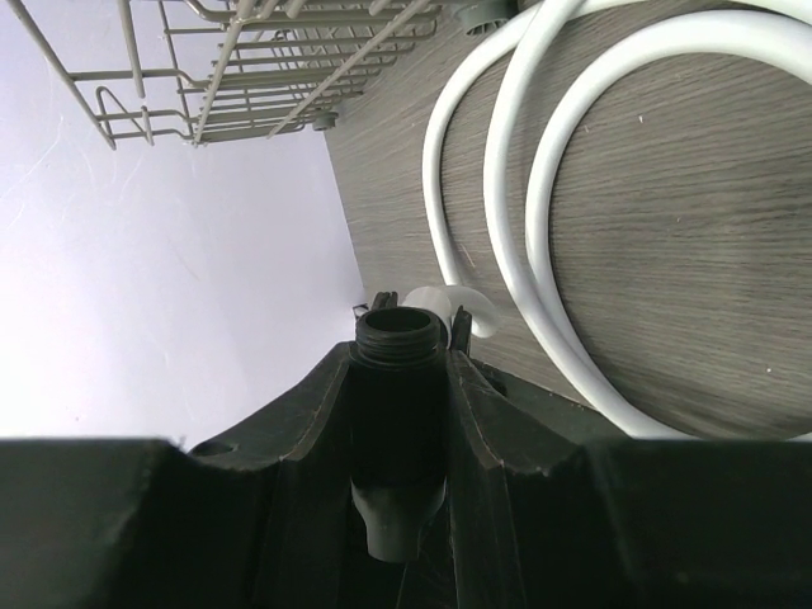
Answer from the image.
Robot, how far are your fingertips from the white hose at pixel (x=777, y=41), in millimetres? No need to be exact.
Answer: 163 millimeters
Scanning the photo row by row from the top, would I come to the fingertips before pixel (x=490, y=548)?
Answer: yes
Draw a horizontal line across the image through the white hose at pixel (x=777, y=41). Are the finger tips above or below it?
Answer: below
